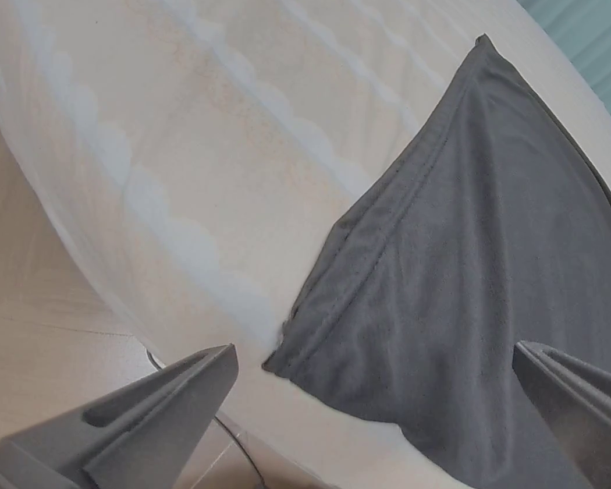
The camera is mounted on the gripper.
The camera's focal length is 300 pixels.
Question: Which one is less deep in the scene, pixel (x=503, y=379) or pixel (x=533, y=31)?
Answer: pixel (x=503, y=379)

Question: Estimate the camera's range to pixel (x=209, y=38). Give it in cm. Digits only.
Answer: 14.2

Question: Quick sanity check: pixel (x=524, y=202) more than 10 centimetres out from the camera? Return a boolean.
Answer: true

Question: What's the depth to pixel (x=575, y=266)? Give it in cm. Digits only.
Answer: 19.5

